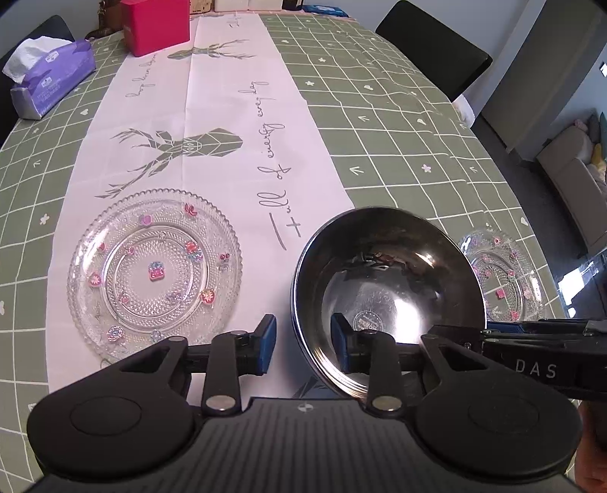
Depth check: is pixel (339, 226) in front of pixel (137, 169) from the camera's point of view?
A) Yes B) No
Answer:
A) Yes
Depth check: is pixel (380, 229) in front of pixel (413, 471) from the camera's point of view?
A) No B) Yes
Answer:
A) No
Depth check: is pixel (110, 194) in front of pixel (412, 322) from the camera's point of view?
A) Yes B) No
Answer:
B) No
